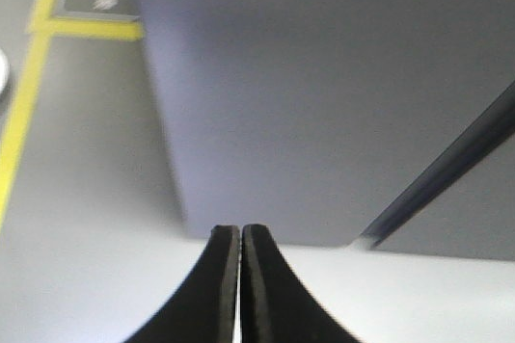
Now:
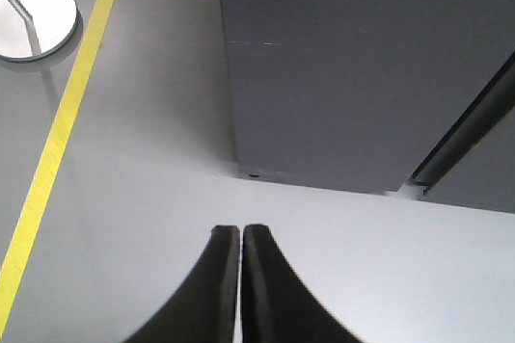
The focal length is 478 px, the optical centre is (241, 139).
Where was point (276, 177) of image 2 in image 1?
hidden
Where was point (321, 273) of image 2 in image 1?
hidden
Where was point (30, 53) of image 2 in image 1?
out of view
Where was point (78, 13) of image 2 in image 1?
[8, 72]
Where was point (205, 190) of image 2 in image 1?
[153, 256]
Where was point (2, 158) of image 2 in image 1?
out of view
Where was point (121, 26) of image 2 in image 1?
[55, 84]
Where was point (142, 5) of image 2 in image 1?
[77, 61]
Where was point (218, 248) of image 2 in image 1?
on the gripper
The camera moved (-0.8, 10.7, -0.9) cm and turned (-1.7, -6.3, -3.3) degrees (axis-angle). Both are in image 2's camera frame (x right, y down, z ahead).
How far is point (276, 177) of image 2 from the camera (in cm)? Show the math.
In image 1: hidden, so can't triangulate
Depth by eye ≈ 111.9 cm
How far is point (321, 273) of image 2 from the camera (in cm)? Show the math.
In image 1: hidden, so can't triangulate
Depth by eye ≈ 105.7 cm
